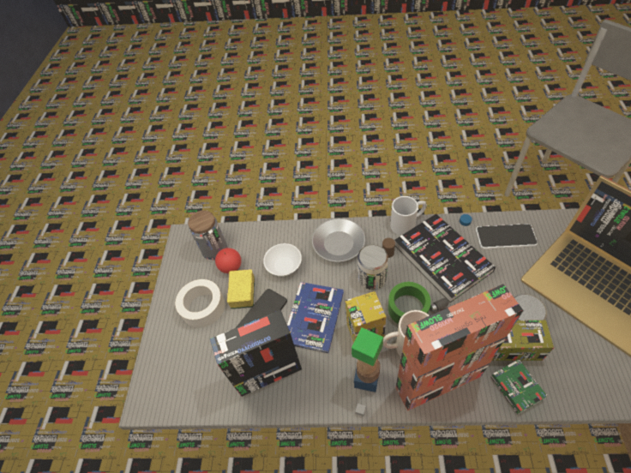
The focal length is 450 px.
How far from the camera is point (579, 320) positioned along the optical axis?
3.461 ft

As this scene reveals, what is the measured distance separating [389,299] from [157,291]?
622 mm

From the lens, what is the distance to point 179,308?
3.684ft

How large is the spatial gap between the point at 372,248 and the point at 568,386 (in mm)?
534

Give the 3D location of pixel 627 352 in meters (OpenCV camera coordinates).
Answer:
(0.708, 0.264, 0.998)

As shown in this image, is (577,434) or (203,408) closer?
(203,408)

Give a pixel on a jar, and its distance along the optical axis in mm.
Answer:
[207, 234], 1158 mm

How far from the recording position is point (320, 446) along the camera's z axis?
182.4cm

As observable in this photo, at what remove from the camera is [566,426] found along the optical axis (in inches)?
70.13

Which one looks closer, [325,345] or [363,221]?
[325,345]

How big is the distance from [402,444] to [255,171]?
5.717 ft

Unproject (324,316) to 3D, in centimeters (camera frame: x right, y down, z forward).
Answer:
(2.2, 20.0, 111.3)

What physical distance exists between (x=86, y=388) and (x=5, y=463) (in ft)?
1.286

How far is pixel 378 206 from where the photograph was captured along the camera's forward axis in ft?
8.302

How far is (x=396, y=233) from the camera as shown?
4.121ft

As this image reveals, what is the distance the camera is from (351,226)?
1267mm

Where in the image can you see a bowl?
[282,260]

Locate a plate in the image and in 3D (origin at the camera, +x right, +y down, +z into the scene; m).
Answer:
(338,240), at (0.064, 0.011, 1.258)

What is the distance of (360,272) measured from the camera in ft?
3.667

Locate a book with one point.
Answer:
(315, 316)
